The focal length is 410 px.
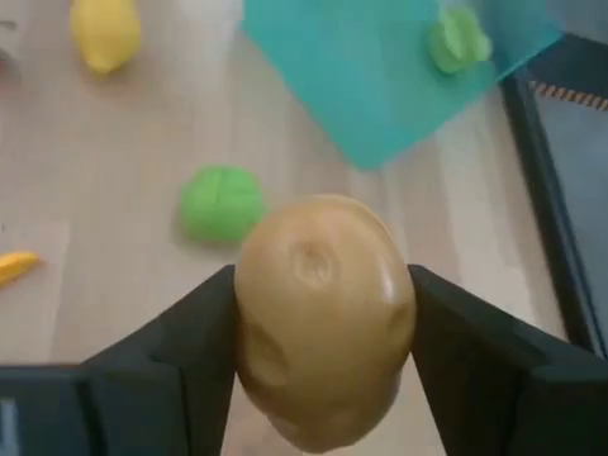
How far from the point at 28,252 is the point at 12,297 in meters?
0.025

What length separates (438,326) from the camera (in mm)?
85

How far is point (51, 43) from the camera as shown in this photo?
270 millimetres

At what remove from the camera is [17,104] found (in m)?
0.247

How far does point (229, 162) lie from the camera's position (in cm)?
29.4

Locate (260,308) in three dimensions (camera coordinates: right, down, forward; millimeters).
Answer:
(-9, 17, 88)

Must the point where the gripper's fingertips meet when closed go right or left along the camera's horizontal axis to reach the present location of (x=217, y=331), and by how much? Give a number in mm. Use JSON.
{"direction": "left", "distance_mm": 21}

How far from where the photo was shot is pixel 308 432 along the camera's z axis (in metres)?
0.092

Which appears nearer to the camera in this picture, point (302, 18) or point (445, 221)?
point (302, 18)

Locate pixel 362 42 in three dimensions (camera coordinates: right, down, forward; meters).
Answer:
(0.055, -0.175, 0.389)

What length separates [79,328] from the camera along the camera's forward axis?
8.60 inches

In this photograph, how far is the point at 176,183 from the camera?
27.2 cm

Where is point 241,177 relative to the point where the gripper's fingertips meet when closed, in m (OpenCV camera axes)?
(-0.043, -0.048, 0.140)

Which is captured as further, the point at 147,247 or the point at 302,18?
the point at 302,18

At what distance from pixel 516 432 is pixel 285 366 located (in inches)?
1.65

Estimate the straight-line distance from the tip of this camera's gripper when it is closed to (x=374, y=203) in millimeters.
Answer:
229

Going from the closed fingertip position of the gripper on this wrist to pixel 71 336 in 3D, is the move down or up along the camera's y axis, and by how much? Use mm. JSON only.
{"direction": "down", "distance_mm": 41}

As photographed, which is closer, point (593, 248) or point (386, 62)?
point (386, 62)

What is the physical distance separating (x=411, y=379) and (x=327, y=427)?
8.42 inches

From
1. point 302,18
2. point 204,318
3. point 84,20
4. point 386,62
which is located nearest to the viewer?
point 204,318

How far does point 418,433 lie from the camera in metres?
0.272

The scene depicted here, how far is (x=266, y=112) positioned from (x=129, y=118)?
4.03 inches

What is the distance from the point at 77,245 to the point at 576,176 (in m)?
2.039

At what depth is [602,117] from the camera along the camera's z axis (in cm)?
205.1

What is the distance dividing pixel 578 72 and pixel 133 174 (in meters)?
2.439

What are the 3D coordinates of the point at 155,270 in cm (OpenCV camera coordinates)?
(-9.1, 2.6, 24.6)

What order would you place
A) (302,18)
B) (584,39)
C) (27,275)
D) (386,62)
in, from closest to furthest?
(27,275), (302,18), (386,62), (584,39)
